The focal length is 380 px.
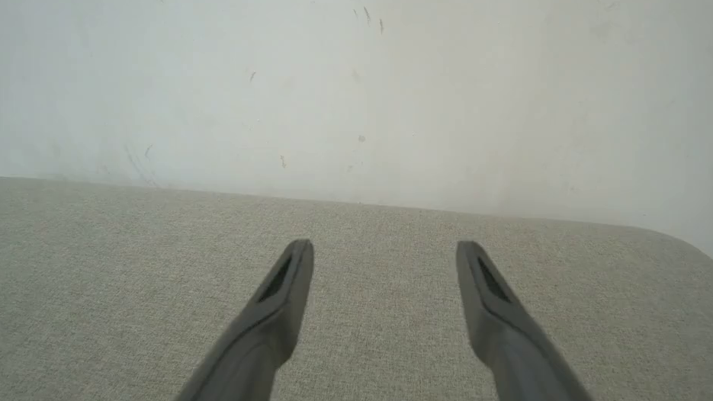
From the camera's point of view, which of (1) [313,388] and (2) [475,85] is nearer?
(1) [313,388]

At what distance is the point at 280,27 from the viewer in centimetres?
49.0

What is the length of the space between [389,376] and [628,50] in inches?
17.99

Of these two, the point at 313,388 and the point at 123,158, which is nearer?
the point at 313,388

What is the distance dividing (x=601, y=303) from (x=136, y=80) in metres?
0.646

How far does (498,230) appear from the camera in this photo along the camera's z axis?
1.361ft

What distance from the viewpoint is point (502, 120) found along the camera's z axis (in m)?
0.494

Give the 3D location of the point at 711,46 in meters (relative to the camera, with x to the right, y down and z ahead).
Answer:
(0.416, -0.181, 0.399)

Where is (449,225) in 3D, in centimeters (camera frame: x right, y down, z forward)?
(10.5, 2.8, 42.4)

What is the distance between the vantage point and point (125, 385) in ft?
0.795

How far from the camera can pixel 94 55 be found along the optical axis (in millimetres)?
560

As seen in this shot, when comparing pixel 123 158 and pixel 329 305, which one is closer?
pixel 329 305

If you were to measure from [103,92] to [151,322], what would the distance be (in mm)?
456

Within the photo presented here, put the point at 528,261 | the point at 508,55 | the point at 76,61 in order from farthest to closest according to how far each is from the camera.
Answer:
1. the point at 76,61
2. the point at 508,55
3. the point at 528,261

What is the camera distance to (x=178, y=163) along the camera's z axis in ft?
2.073

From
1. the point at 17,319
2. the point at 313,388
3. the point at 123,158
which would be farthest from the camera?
the point at 123,158

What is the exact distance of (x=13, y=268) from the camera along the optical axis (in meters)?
0.340

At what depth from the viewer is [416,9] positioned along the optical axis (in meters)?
0.446

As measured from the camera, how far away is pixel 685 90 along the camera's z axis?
428 millimetres

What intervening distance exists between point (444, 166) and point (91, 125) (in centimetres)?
55.8

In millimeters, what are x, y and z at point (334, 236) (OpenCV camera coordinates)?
(-23, 37, 393)

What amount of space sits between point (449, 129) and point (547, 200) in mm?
184

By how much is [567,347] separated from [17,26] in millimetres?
794
